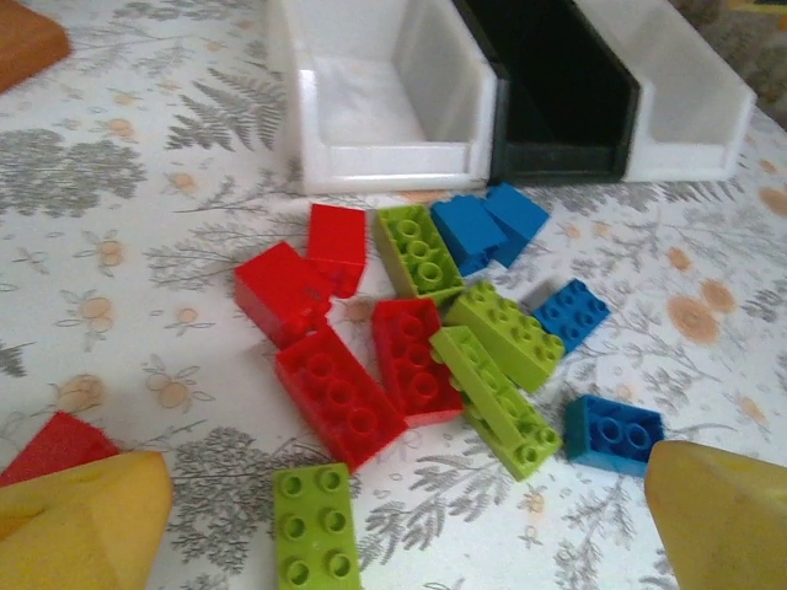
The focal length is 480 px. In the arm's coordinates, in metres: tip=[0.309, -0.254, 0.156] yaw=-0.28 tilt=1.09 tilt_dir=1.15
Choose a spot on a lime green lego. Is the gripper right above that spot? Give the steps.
Lime green lego: pixel (312, 513)
Where the gripper would land: (327, 552)
Offset right in the picture ≈ -0.007 m
Offset up in the picture ≈ 0.015 m
Picture right, in the arm's axes = (cos(yaw), sin(yaw)) = (cos(-0.28), sin(-0.28)) = (0.961, -0.276)
Picture up, in the arm's axes = (-sin(yaw), cos(yaw)) = (0.276, 0.961)
Move = offset right · picture right + offset up · picture up = -0.007 · (0.961, -0.276) + 0.015 · (0.276, 0.961) = (-0.003, 0.016) m
New position = tip + move = (0.309, -0.254) + (-0.003, 0.016) = (0.306, -0.238) m
Distance to move = √((-0.003)² + 0.016²) = 0.016 m
Lined up (within 0.02 m)? 0.016 < 0.02, so yes
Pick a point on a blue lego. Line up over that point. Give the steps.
Blue lego: pixel (610, 435)
Where the gripper would land: (327, 552)
Offset right in the picture ≈ 0.146 m
Offset up in the picture ≈ 0.060 m
Picture right, in the arm's axes = (cos(yaw), sin(yaw)) = (cos(-0.28), sin(-0.28)) = (0.961, -0.276)
Picture up, in the arm's axes = (-sin(yaw), cos(yaw)) = (0.276, 0.961)
Move = offset right · picture right + offset up · picture up = 0.146 · (0.961, -0.276) + 0.060 · (0.276, 0.961) = (0.157, 0.017) m
New position = tip + move = (0.309, -0.254) + (0.157, 0.017) = (0.466, -0.237) m
Distance to move = √(0.157² + 0.017²) = 0.158 m
Lined up before moving (within 0.02 m)? 0.158 ≥ 0.02, so no
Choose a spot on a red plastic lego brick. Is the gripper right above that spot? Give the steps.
Red plastic lego brick: pixel (337, 396)
Where the gripper would land: (327, 552)
Offset right in the picture ≈ 0.000 m
Offset up in the picture ≈ 0.066 m
Picture right, in the arm's axes = (cos(yaw), sin(yaw)) = (cos(-0.28), sin(-0.28)) = (0.961, -0.276)
Picture up, in the arm's axes = (-sin(yaw), cos(yaw)) = (0.276, 0.961)
Move = offset right · picture right + offset up · picture up = 0.000 · (0.961, -0.276) + 0.066 · (0.276, 0.961) = (0.018, 0.063) m
New position = tip + move = (0.309, -0.254) + (0.018, 0.063) = (0.327, -0.191) m
Distance to move = √(0.018² + 0.063²) = 0.066 m
Lined up (within 0.02 m)? 0.066 ≥ 0.02, so no
